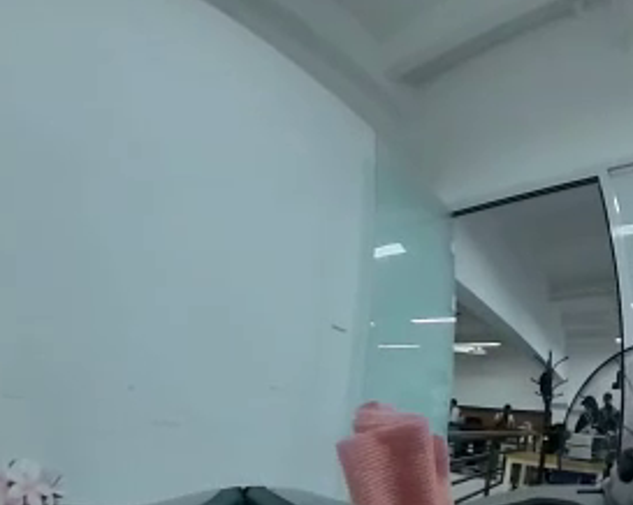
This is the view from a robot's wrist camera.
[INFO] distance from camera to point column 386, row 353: 1.67 m.
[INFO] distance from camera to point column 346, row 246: 1.65 m.
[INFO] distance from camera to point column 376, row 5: 2.57 m.
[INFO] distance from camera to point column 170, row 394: 0.87 m.
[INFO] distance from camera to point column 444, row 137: 2.73 m.
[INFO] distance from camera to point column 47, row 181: 0.78 m.
